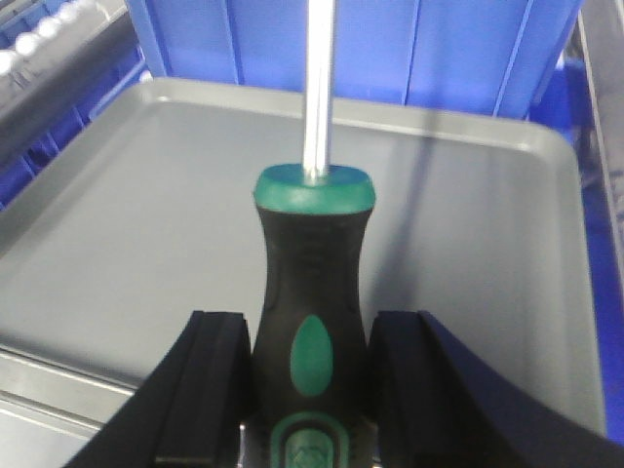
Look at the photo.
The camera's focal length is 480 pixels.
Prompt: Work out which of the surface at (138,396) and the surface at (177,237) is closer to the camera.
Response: the surface at (138,396)

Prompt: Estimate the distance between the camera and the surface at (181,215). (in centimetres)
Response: 31.7 centimeters

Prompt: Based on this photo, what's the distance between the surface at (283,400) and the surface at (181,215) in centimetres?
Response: 23.6 centimeters

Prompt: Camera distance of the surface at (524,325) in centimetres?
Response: 25.8 centimeters

